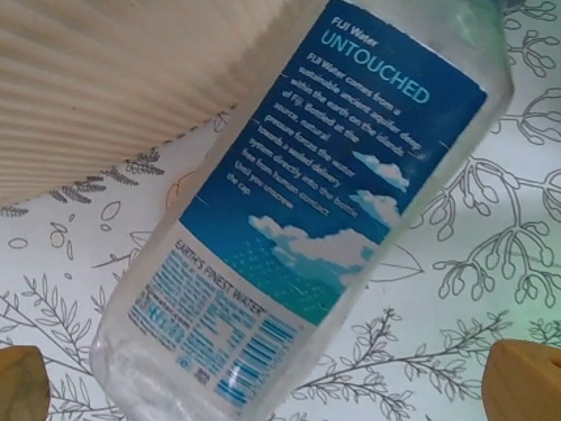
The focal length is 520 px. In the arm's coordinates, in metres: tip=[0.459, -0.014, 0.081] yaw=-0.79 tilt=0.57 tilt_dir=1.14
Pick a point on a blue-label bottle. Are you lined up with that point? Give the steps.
Blue-label bottle: at (300, 217)
Going straight down, the gripper lands at: (284, 346)
Error right in the image ≈ 0.005 m
Error up in the image ≈ 0.028 m
Image right, in the arm's axes = (cos(yaw), sin(yaw)) = (cos(-0.79), sin(-0.79)) = (0.704, -0.710)
Image up, in the arm's axes = (-sin(yaw), cos(yaw)) = (0.710, 0.704)
Move = error right × image right + error up × image up = 0.005 × (0.704, -0.710) + 0.028 × (0.710, 0.704) = (0.023, 0.016) m
New position = tip + move = (0.459, -0.014) + (0.023, 0.016) = (0.482, 0.002) m
Length of the move = √(0.023² + 0.016²) = 0.028 m
Lined up (within 0.02 m)? 0.028 ≥ 0.02, so no
